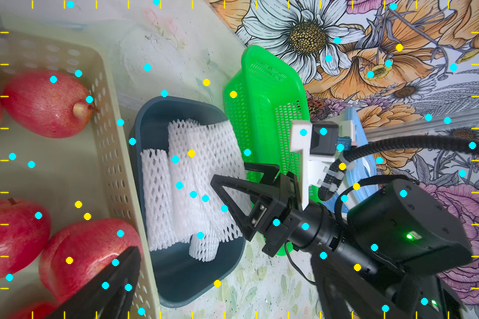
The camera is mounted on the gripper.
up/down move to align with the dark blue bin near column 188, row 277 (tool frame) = 6.9 inches down
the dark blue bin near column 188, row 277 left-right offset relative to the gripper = 2.2 inches left
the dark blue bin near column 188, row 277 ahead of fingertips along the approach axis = 3.7 inches
